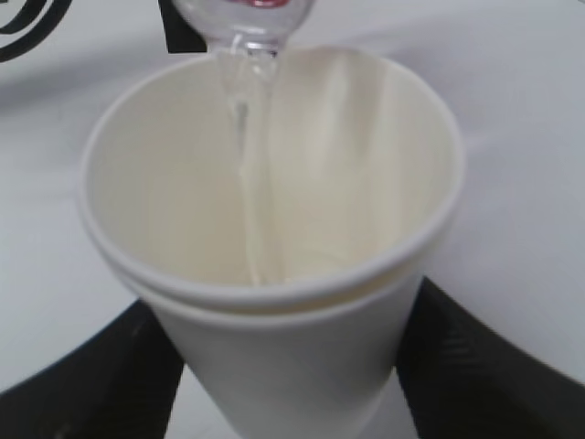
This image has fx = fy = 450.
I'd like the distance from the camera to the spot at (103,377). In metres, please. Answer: Roughly 0.073 m
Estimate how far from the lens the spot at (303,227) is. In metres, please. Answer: Roughly 0.146 m
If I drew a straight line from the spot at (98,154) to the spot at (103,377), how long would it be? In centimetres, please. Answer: Roughly 4.3 cm
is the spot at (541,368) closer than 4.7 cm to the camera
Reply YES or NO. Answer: NO
